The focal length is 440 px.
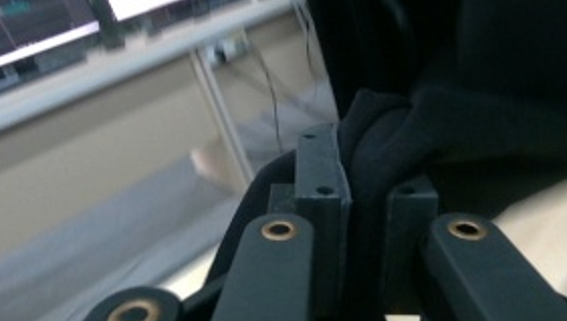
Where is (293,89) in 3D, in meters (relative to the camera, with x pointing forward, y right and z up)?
(1.864, 0.045, 0.304)

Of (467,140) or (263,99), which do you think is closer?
(467,140)

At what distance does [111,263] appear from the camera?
185.9cm

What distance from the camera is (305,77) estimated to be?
1885mm

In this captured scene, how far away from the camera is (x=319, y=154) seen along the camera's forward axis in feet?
0.32

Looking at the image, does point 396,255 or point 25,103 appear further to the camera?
point 25,103

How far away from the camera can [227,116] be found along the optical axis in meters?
1.72

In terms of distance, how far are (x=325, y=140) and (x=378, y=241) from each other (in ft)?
0.11

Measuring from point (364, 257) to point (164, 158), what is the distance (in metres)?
1.63

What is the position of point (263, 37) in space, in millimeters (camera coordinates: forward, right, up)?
(1738, -79, 495)

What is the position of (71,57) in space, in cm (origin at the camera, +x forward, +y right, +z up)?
(177.6, -84.6, 41.4)

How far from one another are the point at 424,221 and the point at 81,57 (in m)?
1.89

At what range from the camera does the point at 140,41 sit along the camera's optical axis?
1690mm

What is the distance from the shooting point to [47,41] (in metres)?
1.73

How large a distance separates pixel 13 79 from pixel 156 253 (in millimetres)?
857

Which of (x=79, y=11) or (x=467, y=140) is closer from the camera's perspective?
(x=467, y=140)

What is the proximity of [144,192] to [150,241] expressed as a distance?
1.565 ft

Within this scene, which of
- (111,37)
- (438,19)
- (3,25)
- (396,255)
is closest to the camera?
(396,255)

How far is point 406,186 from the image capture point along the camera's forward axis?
8.4 cm

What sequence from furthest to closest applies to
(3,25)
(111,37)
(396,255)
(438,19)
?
(111,37)
(3,25)
(438,19)
(396,255)

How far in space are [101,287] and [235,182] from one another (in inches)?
25.30

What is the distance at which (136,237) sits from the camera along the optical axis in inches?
77.71

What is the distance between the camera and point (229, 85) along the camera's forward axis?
170.9 centimetres
